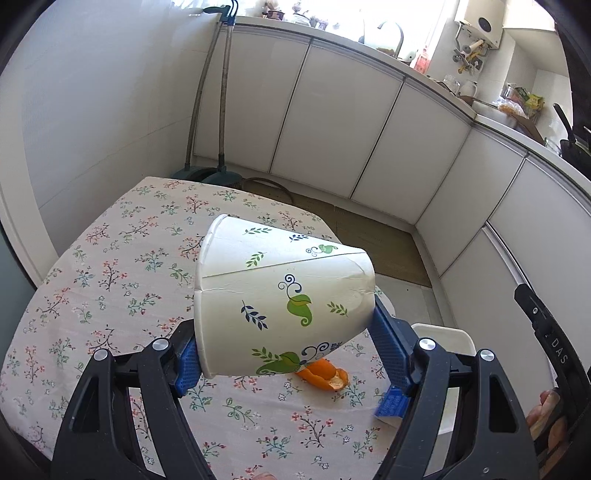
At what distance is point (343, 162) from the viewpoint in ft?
3.120

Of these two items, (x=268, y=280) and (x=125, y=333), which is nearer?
(x=268, y=280)

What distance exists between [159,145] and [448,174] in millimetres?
1249

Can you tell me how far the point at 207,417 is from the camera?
7.25 inches

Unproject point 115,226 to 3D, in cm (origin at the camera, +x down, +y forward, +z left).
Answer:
(-2.7, 32.6, 33.4)

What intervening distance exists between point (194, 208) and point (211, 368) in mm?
389

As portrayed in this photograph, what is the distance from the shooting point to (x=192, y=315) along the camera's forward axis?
0.275 meters

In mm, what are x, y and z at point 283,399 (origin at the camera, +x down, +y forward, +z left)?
(191, 228, 15)

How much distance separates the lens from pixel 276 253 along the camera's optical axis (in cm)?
9.8

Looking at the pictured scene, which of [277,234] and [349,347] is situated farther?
[349,347]

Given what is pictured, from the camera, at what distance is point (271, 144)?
0.928 metres

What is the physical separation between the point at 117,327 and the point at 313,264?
0.287m

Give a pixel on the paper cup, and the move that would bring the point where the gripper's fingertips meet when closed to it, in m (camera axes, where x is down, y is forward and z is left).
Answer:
(280, 299), offset (-0.011, -0.041, 0.006)

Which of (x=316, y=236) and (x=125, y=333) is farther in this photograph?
(x=316, y=236)

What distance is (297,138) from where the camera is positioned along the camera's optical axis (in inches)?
35.42

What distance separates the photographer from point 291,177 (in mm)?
1029

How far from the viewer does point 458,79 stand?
0.917 m

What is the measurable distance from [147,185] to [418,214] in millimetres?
1170

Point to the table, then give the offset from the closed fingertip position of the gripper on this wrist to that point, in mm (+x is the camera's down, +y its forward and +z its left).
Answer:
(110,258), offset (-7, 150, 301)
